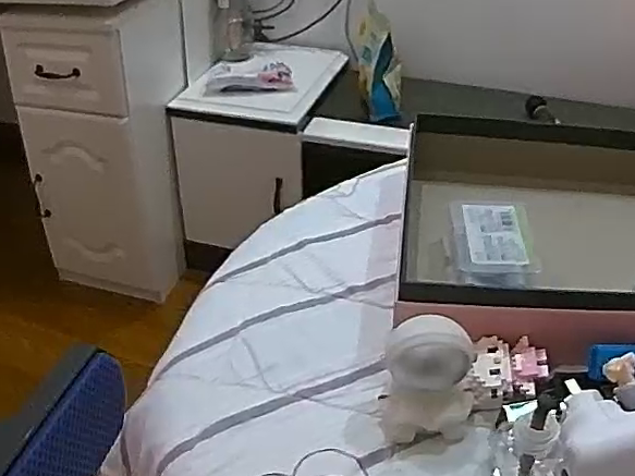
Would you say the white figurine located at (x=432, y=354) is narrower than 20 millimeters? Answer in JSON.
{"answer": false}
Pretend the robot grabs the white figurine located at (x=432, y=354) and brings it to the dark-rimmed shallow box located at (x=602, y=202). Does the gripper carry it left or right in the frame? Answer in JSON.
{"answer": "right"}
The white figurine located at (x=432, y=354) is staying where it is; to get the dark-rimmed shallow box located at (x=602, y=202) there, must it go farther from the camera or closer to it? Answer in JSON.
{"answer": "closer"}
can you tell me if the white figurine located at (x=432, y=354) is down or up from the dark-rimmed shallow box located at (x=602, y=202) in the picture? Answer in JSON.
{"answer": "down"}
